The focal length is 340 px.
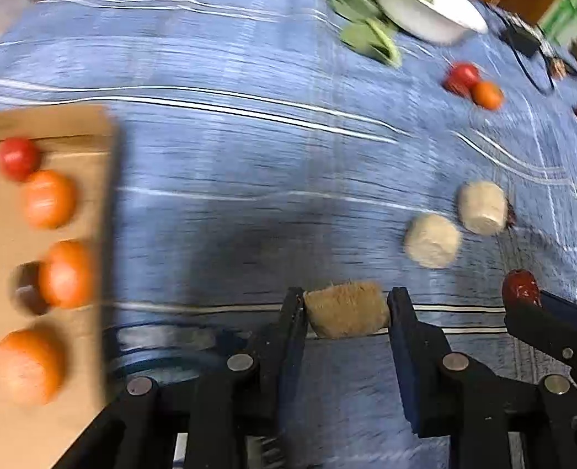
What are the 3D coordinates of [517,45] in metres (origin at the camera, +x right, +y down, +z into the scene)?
(0.345, -0.293, 0.375)

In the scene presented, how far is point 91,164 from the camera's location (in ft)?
0.62

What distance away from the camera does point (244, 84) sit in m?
0.24

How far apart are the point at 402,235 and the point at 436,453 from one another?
5.52 inches

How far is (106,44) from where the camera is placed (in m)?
0.22

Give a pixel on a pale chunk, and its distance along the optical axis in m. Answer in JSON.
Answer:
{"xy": [346, 309], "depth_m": 0.107}

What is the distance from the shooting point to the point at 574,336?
0.326ft

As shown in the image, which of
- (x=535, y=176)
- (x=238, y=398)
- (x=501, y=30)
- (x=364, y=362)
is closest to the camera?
(x=238, y=398)

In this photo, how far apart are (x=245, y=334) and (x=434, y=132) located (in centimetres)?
20.3

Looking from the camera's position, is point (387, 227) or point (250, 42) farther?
point (250, 42)

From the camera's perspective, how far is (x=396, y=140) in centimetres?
23.8

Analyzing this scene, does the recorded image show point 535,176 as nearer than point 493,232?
No

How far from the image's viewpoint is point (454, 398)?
6.7cm

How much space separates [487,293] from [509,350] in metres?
0.04

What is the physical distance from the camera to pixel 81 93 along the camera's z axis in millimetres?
213

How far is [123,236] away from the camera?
178 millimetres

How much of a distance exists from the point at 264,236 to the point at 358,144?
99 mm

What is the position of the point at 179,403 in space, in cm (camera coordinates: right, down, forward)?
(-2.8, 4.1, 7.2)
